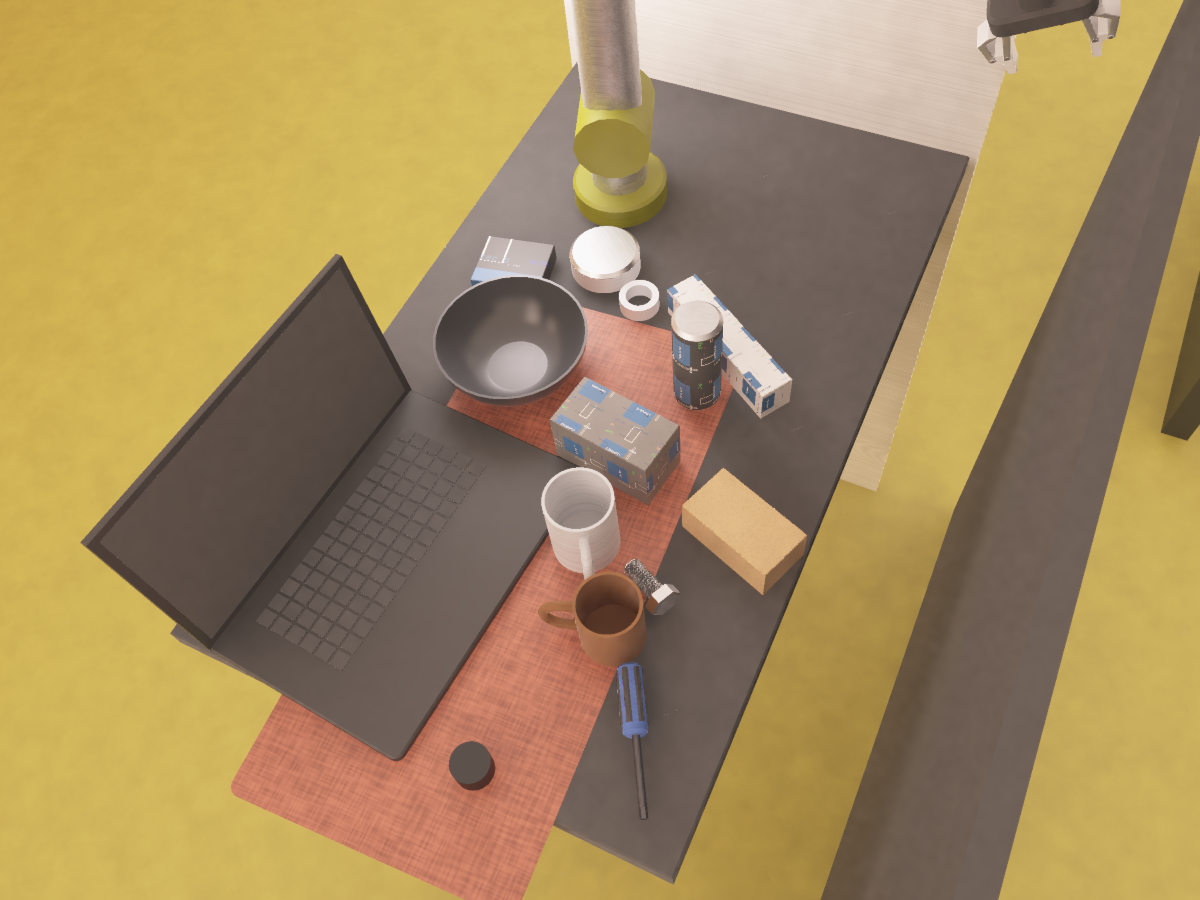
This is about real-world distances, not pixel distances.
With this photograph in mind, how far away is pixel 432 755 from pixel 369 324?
441 millimetres

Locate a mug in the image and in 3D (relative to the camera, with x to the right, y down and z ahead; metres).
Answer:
[581, 509], at (-0.019, 0.063, 1.078)

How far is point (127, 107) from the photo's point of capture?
287.6 cm

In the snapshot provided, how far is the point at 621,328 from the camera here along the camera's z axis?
1216 millimetres

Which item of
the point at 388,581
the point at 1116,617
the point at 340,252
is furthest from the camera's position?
the point at 340,252

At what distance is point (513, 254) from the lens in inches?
49.46

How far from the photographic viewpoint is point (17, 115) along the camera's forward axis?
114.03 inches

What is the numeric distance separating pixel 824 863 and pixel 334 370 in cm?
119.7

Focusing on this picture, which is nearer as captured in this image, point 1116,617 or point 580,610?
point 580,610

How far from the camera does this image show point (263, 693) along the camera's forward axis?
1.94 metres

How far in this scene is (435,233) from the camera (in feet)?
8.29

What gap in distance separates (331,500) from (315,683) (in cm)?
20.5

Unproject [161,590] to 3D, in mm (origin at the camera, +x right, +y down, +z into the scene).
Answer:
(-404, 129, 944)

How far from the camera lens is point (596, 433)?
1.05m

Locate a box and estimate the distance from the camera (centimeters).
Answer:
(743, 530), 101.3 centimeters

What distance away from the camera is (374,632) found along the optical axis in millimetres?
1025

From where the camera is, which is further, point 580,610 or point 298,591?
point 298,591

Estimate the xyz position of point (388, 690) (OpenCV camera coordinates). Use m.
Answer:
(-0.205, 0.233, 0.992)

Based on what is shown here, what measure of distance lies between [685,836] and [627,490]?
35.2 centimetres
